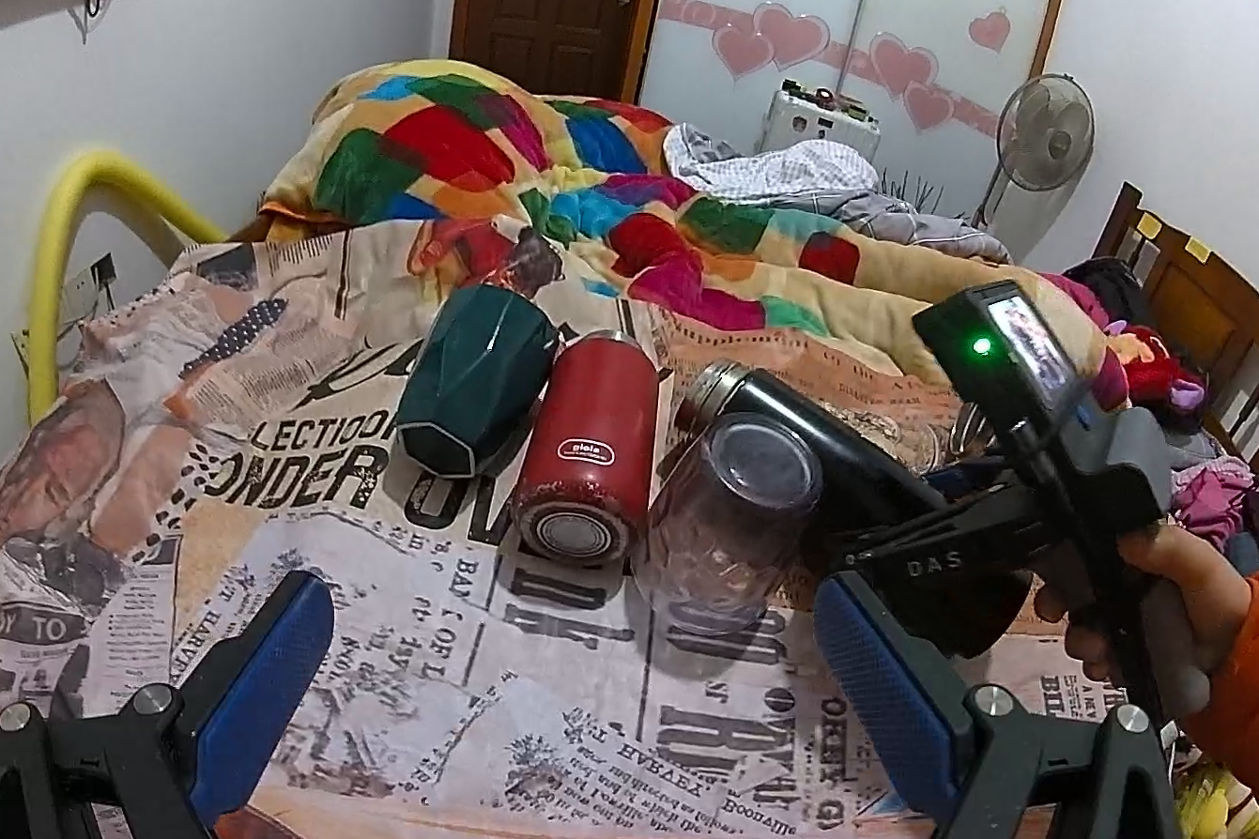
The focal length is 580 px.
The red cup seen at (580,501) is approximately 5 centimetres in width.
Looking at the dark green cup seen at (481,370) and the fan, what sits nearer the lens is the dark green cup.
